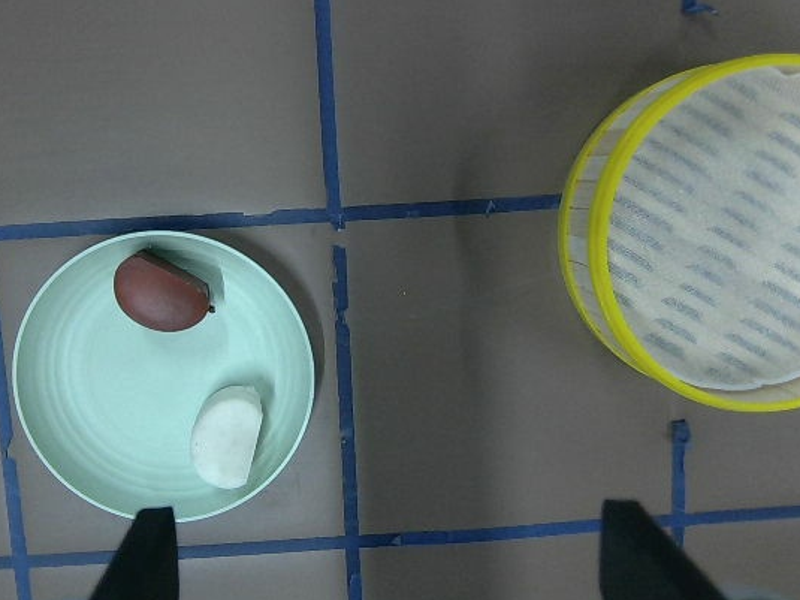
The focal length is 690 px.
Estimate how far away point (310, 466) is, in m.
0.504
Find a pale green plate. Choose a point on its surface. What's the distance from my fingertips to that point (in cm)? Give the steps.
Where the fingertips would meet: at (383, 523), depth ≈ 16.0 cm
Pale green plate: at (111, 391), depth ≈ 48.8 cm
Ahead = object depth - fingertip depth = 48.8 - 16.0 = 32.8 cm
Right of the fingertips ≈ -16.6 cm
Down from the fingertips ≈ 2.4 cm
Total distance = √(ahead² + right² + down²) = √(32.8² + (-16.6)² + 2.4²) = 36.8 cm
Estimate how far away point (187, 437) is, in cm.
49.4
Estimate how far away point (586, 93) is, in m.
0.474
